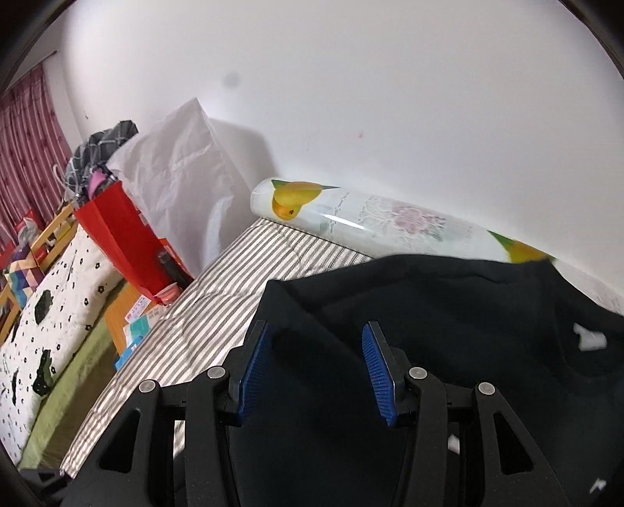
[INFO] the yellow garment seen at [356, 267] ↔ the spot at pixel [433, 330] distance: Not found.
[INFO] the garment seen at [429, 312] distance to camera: 6.5 in.
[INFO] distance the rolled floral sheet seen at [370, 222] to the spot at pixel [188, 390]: 6.7 in.
